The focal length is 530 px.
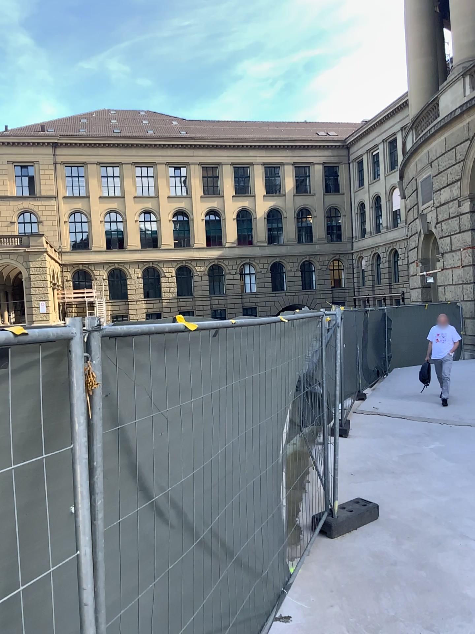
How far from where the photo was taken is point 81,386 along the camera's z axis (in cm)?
151

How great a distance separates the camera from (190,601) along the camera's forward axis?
2578 millimetres

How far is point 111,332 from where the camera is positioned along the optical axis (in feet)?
5.49

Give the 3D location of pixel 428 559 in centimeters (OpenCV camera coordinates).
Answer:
(147, 192, 404)

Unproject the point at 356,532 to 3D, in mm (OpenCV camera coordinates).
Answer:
(1031, 1912, 4527)

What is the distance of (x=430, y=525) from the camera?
458 centimetres

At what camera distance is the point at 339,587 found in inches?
146

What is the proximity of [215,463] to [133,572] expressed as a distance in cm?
133

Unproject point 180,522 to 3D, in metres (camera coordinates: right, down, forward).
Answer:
(-0.25, 0.94, 2.34)

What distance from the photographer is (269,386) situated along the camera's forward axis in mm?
3820

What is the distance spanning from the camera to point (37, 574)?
1.71m

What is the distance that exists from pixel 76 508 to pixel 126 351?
0.54 meters

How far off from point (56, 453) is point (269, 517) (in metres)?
2.47

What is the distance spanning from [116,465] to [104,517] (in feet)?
0.62

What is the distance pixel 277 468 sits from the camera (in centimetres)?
405

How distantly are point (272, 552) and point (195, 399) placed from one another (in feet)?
5.69

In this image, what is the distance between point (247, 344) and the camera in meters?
2.95
